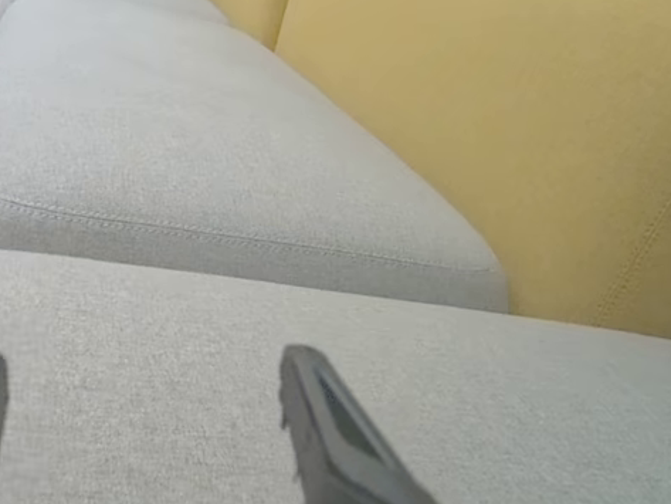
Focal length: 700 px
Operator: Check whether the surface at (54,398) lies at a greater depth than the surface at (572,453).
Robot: nope
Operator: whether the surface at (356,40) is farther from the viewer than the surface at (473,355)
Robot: yep
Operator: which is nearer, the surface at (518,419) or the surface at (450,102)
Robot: the surface at (518,419)
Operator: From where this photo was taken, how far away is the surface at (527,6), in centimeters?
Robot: 88.2 cm
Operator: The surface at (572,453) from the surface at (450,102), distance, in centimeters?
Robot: 66.7 cm
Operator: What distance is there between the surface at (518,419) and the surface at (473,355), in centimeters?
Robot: 6.4 cm
